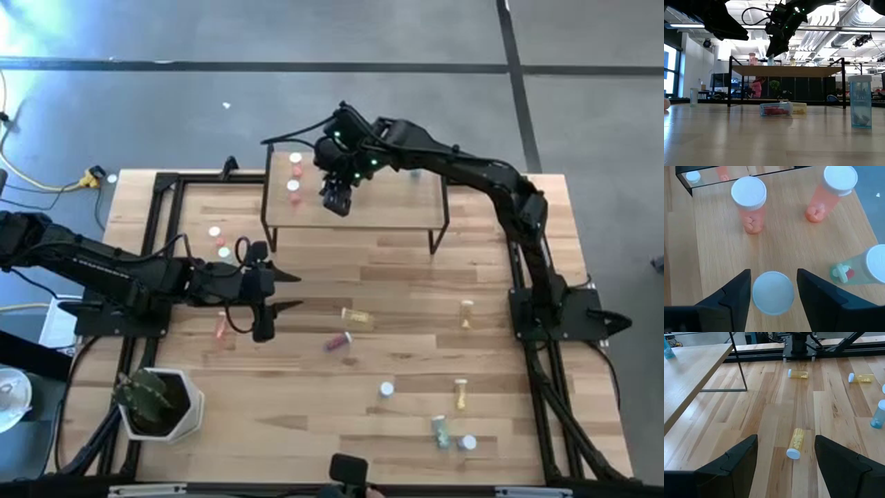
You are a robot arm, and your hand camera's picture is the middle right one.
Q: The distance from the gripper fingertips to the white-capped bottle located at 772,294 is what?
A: About 2.1 cm from the white-capped bottle located at 772,294.
